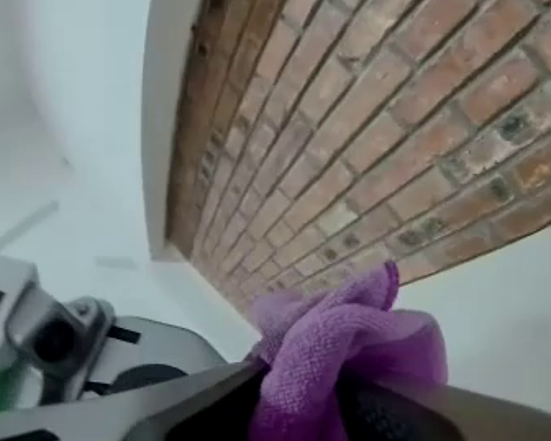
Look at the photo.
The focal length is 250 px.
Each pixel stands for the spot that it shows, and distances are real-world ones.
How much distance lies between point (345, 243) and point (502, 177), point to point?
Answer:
331 mm
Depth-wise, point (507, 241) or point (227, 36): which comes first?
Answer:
point (507, 241)
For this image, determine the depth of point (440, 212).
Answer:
357 mm
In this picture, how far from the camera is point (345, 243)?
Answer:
531 mm
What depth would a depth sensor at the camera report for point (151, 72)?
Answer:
433 mm
